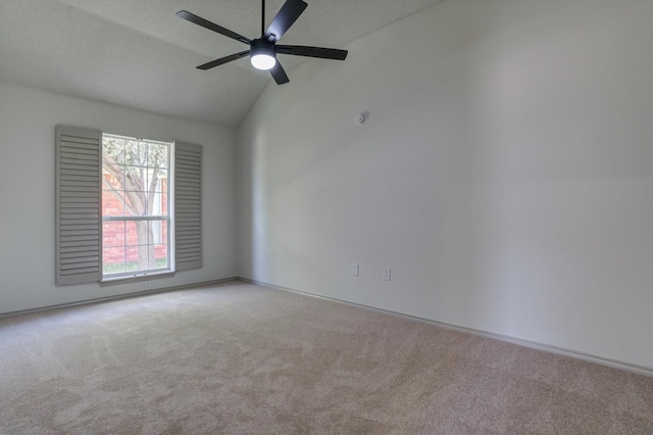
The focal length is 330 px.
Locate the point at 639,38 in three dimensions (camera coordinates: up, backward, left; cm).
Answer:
(119, -222, -208)

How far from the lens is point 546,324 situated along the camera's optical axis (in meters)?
2.58

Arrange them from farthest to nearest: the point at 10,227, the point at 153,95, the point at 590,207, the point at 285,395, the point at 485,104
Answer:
the point at 153,95 → the point at 10,227 → the point at 485,104 → the point at 590,207 → the point at 285,395

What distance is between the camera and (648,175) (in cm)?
219

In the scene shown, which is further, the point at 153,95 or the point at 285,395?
the point at 153,95

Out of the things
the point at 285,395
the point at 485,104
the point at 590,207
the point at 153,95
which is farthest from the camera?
the point at 153,95

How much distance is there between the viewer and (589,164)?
7.89ft

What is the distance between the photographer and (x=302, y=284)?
444cm

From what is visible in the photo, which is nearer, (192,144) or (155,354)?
(155,354)

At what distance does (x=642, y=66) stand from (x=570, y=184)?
0.85m

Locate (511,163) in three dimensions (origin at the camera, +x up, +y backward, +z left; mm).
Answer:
(440, -2734, -1522)

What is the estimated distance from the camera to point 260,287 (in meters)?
4.91

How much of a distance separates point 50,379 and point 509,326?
11.1 feet

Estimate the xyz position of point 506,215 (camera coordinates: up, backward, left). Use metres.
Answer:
(0.01, -2.77, -1.50)

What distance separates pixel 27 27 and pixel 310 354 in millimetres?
3947

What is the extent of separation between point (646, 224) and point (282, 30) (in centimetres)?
275

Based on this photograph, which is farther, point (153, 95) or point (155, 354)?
point (153, 95)

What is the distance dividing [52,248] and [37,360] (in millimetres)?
1818

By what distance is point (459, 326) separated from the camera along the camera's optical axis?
3.02 metres

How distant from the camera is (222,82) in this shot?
14.9 feet

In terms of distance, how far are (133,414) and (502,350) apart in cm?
256

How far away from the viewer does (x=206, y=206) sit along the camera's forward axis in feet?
17.1

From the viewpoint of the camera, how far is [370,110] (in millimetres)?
3646
